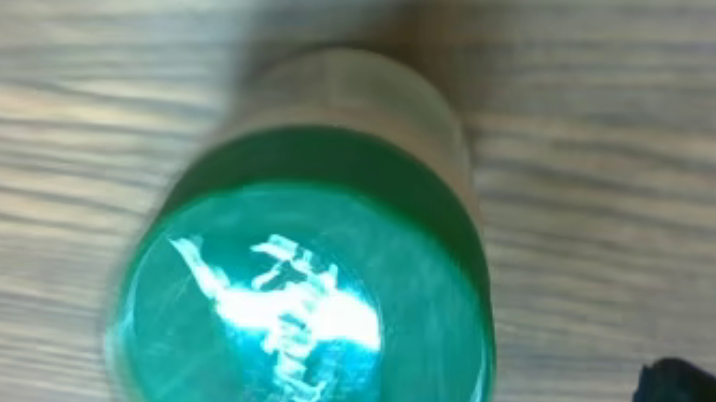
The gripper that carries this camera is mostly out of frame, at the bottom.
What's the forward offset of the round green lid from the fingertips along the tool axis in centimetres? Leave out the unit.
1.7

